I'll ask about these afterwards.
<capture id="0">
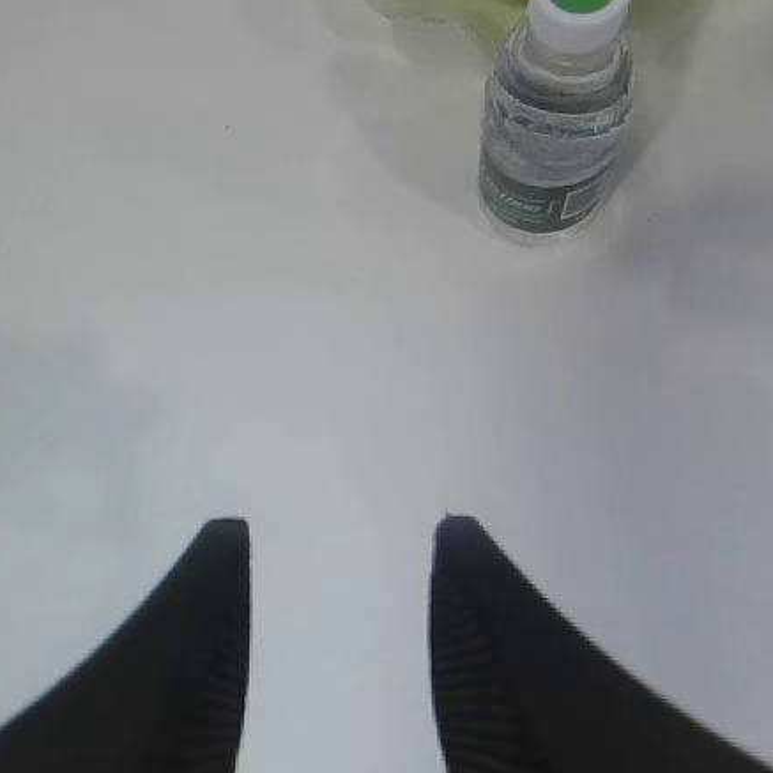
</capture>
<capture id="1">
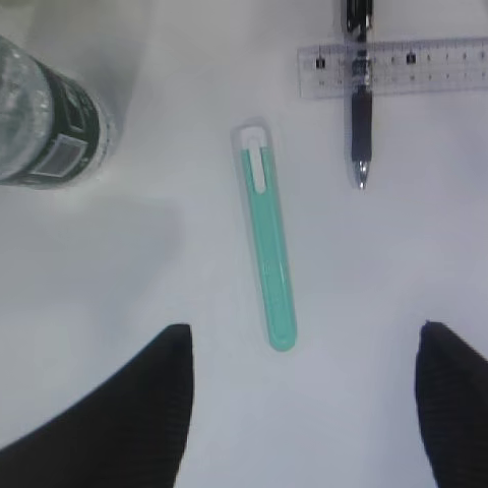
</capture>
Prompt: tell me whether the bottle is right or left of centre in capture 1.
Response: left

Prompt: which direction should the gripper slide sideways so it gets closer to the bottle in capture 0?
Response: right

